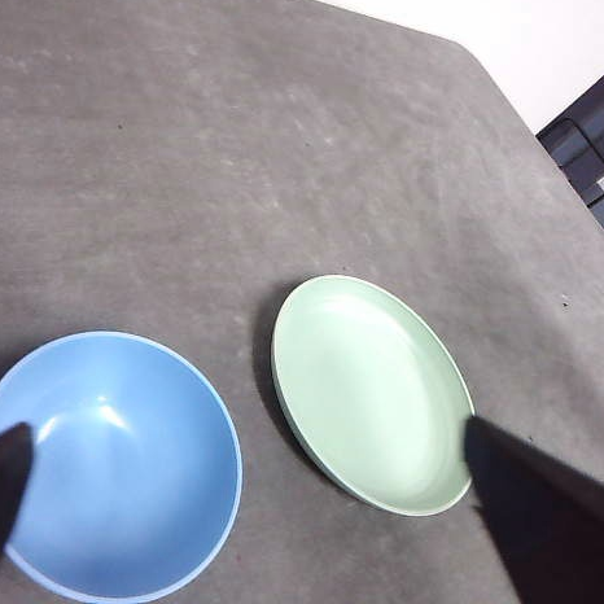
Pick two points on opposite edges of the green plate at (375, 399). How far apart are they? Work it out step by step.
Physical size ≈ 19.8 cm
Opposite edges: (300, 285), (448, 507)
Size in pixels = √((448 - 300)² + (507 - 285)²) = 267 px
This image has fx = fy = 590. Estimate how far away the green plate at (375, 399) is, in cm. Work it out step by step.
Distance from the camera = focal length · physical size / size in pixels = 590 · 19.8 / 267 = 43.8 cm
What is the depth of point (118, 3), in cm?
59.2
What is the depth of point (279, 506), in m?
0.384
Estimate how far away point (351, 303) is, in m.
0.518
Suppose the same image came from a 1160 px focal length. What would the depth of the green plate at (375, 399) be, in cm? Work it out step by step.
Distance from the camera = focal length · physical size / size in pixels = 1160 · 19.8 / 267 = 86.0 cm
